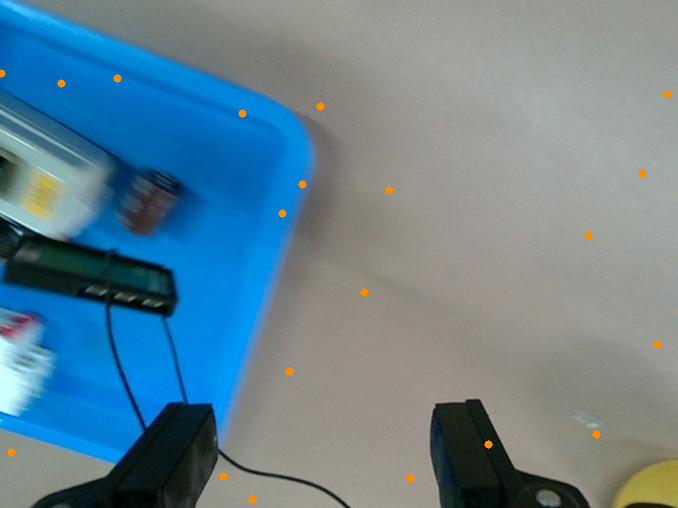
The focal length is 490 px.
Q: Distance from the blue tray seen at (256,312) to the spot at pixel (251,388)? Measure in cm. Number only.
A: 9.5
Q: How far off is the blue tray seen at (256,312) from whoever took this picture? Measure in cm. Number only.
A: 36.5
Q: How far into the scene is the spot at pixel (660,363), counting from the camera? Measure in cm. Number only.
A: 38.8
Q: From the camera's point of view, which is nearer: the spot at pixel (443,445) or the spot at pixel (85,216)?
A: spot at pixel (443,445)
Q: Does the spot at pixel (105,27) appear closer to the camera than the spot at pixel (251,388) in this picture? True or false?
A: true
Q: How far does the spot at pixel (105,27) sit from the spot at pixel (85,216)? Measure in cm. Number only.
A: 13.1
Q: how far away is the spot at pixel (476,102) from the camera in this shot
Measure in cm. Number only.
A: 33.1
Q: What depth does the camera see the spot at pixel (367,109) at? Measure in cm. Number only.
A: 33.8
